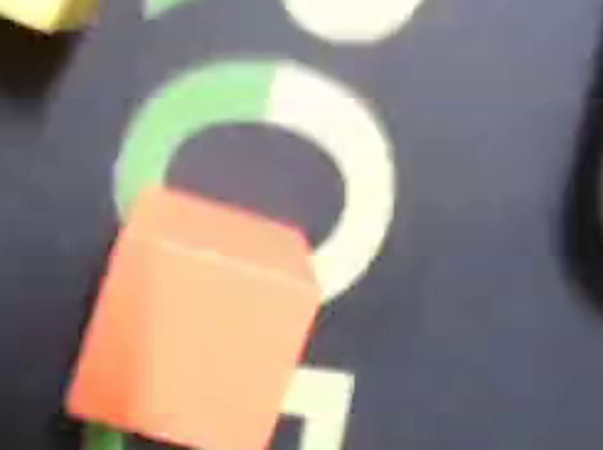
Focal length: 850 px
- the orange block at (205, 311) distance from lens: 10cm.
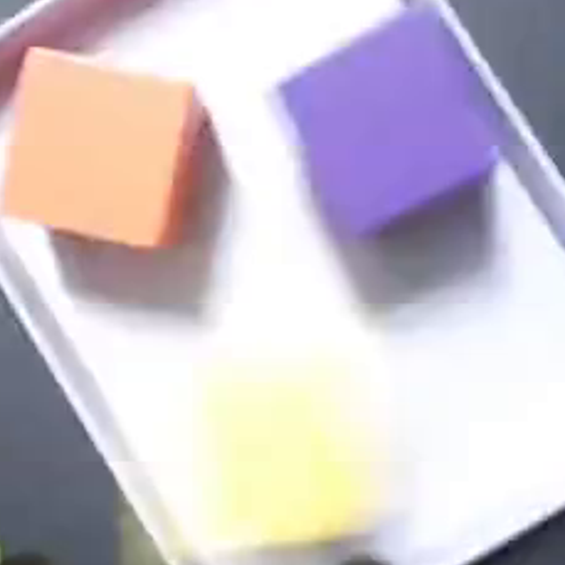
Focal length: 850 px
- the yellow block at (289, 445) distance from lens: 14cm.
